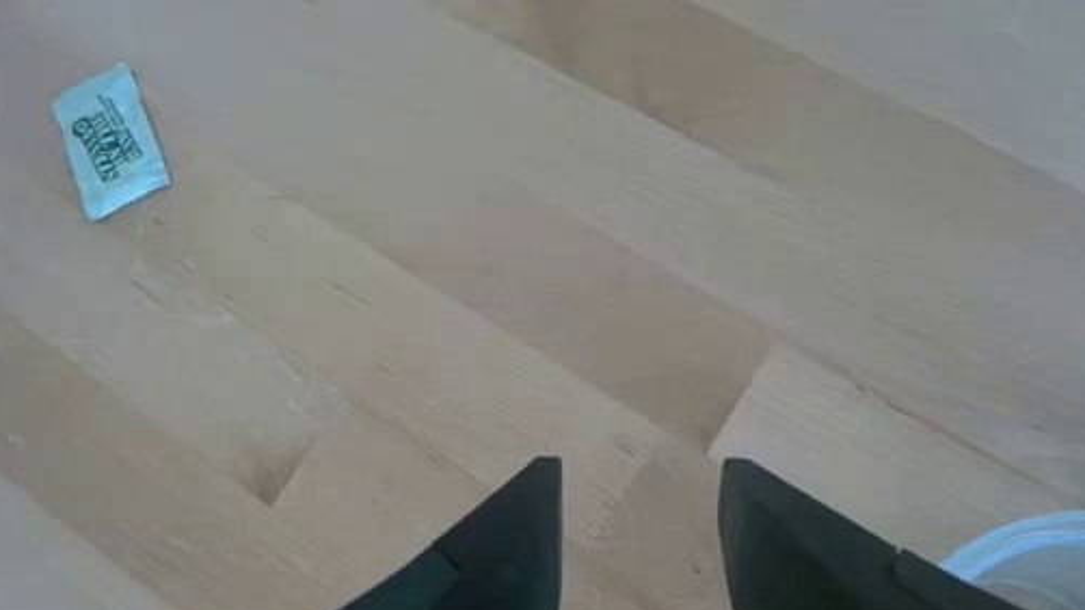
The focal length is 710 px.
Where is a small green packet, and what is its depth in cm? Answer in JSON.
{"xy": [111, 139], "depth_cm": 27.6}
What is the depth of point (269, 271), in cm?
25.8
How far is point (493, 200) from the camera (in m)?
0.255
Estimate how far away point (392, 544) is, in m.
0.234
